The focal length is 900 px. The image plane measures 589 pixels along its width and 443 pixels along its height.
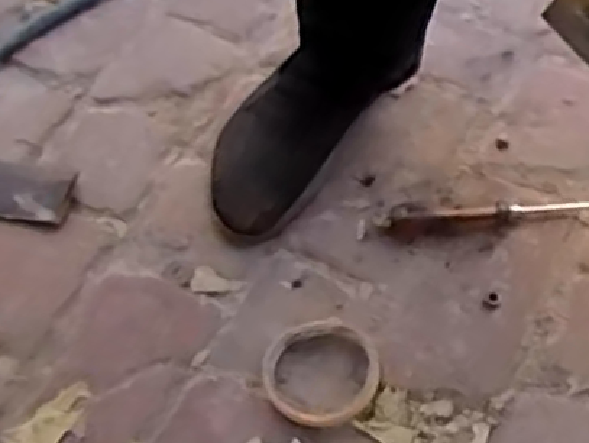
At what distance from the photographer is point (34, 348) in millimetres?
744

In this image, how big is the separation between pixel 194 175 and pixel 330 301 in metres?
0.182

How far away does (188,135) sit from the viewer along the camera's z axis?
860 mm

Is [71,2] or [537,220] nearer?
[537,220]

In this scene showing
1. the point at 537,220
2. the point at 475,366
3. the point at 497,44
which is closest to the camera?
the point at 475,366

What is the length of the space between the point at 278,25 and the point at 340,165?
18.8 cm

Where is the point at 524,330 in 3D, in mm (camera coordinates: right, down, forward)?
(185, 88, 711)

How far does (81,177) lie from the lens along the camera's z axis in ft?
2.713

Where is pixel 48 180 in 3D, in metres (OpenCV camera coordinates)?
(-0.221, -0.037, 0.833)

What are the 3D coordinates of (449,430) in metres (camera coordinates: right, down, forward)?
(0.118, 0.160, 0.676)

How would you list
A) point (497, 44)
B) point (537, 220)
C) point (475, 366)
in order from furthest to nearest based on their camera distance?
point (497, 44) > point (537, 220) > point (475, 366)

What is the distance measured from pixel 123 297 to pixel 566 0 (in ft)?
1.536

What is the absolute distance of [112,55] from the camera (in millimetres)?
931

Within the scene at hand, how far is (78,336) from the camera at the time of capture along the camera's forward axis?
0.746 meters

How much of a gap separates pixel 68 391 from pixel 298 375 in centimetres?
17.9

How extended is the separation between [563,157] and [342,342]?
0.925ft

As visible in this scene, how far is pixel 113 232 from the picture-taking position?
0.807 meters

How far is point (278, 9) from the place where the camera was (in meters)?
0.933

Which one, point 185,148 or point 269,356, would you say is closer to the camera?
point 269,356

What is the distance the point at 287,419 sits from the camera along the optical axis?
69.0 cm

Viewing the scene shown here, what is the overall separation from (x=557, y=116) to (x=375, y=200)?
8.03 inches

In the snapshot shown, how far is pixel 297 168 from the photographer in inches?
30.51

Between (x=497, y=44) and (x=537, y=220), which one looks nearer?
(x=537, y=220)
